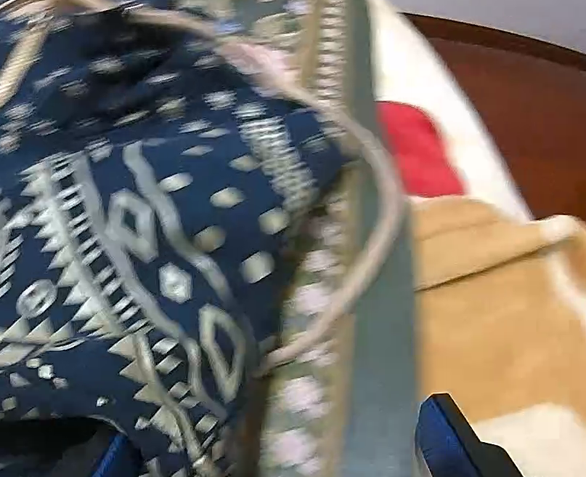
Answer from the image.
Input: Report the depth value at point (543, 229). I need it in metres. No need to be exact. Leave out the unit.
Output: 0.19
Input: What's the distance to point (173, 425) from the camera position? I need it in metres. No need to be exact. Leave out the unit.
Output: 0.10
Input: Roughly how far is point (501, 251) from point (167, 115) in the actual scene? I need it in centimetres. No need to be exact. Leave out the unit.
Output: 17
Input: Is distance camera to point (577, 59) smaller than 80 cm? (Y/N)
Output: N.
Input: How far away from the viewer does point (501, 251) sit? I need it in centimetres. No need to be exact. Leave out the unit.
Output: 18
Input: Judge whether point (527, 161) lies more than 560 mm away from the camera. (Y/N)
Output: Y.
